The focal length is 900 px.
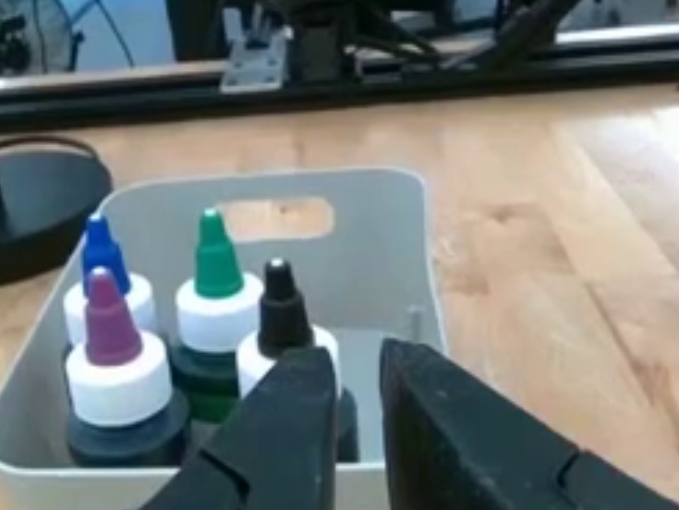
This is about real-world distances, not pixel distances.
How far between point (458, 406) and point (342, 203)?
12.52 inches

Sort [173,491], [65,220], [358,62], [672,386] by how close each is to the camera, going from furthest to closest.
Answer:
1. [358,62]
2. [65,220]
3. [672,386]
4. [173,491]

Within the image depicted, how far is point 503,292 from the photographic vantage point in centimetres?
45.7

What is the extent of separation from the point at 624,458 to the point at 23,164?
42.6cm

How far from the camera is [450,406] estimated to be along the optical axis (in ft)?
0.282

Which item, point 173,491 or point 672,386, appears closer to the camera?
point 173,491

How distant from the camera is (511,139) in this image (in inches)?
25.31

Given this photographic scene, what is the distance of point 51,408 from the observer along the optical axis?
11.38 inches

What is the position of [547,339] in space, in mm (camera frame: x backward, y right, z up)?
(-420, 93, -38)

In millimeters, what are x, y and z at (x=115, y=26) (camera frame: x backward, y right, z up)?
(-3193, -825, 838)

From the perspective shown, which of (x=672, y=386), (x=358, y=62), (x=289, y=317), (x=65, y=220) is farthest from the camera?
(x=358, y=62)

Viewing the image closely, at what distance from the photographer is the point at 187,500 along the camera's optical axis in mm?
67

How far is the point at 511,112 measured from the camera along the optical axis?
690mm

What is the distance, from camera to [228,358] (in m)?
0.261

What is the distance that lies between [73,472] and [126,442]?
0.017m

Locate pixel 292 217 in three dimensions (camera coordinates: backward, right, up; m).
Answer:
(-0.482, -0.026, 0.020)

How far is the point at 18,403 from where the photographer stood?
0.268 m

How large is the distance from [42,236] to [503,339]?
0.261 metres

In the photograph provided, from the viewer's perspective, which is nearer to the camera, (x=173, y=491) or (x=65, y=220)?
(x=173, y=491)

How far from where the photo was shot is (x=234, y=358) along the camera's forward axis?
0.857 ft

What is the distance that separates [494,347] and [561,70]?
38.1 cm

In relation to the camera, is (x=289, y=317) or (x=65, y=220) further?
(x=65, y=220)

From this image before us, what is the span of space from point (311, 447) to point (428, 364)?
0.99 inches
